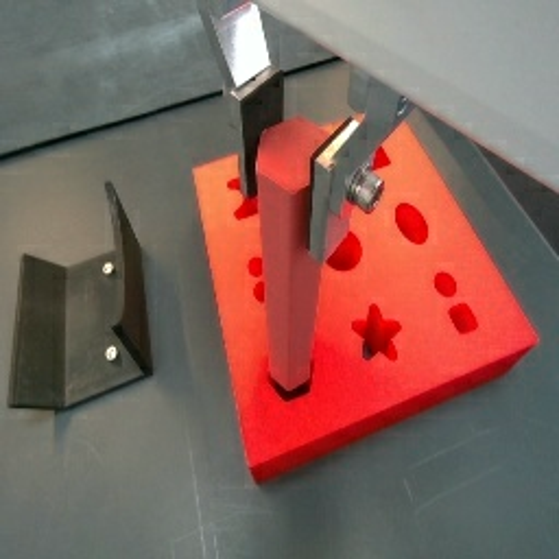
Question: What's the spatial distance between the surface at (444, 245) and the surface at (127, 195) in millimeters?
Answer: 345

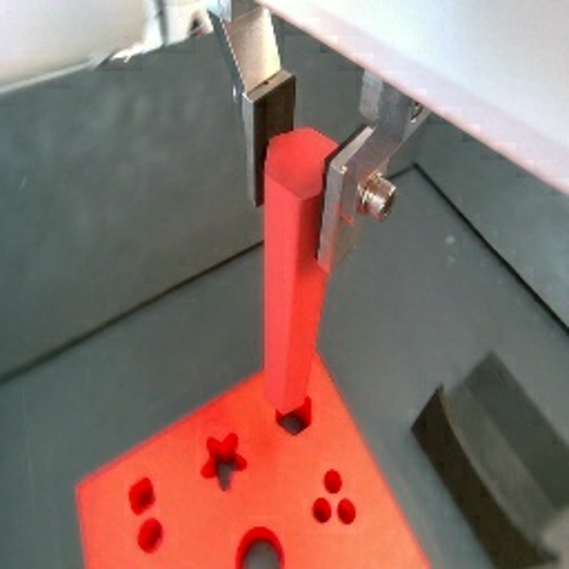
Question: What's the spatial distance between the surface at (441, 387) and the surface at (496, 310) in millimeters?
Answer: 189

